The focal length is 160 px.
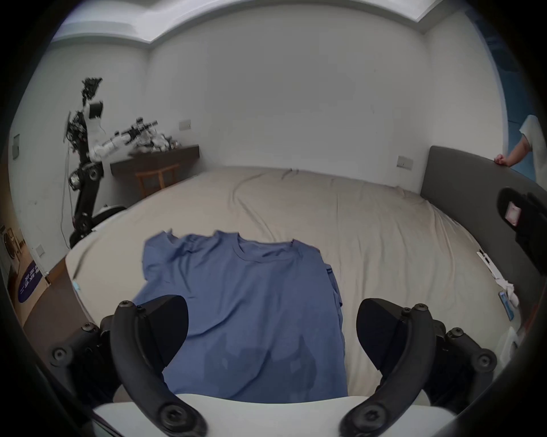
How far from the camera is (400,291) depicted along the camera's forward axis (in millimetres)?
294

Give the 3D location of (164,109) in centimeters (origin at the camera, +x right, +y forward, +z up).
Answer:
(-126.4, 130.0, 127.0)

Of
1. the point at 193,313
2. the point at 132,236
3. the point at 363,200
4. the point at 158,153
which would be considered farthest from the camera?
the point at 158,153

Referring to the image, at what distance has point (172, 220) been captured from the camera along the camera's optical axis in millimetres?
566

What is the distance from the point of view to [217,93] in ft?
3.815

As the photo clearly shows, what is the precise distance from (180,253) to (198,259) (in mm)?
58

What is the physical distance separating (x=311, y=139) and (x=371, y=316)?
138.4 centimetres

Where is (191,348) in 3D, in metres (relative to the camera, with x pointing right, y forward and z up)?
(-0.140, 0.196, -0.221)

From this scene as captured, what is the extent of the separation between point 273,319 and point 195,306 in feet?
0.524

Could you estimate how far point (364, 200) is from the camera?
2.708ft

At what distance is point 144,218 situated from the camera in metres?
0.572

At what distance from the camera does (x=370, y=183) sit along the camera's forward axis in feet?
3.927

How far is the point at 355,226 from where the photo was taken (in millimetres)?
567

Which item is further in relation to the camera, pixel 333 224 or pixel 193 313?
pixel 333 224

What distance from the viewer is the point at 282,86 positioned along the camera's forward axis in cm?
104.8

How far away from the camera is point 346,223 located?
586 mm

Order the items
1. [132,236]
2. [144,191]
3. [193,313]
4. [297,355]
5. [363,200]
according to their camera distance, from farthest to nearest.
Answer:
[144,191]
[363,200]
[132,236]
[193,313]
[297,355]

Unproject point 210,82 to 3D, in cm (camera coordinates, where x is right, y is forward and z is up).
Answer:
(-60.7, 111.0, 132.0)

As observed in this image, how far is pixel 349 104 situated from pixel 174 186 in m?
1.460

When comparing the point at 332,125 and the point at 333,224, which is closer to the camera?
the point at 333,224

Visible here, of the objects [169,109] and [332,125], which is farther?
[169,109]

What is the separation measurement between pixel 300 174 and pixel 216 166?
861 millimetres

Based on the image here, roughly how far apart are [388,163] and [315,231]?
1.181m
